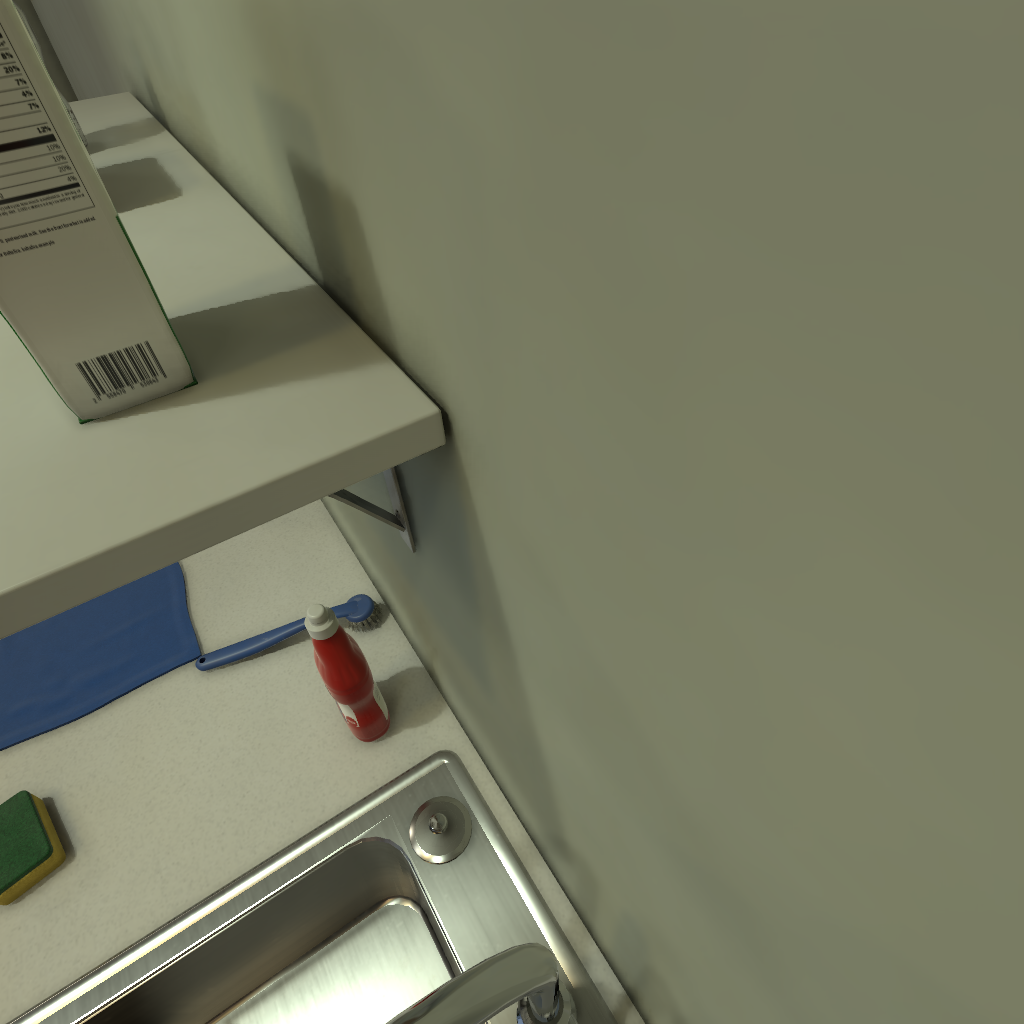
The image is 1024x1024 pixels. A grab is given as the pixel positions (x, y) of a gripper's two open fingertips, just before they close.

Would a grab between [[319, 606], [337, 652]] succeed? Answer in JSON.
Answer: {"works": true}

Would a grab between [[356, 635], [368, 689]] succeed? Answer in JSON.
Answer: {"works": false, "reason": "finger_hits_object"}

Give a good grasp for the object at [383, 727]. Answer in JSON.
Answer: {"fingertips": [[299, 656], [341, 599]]}

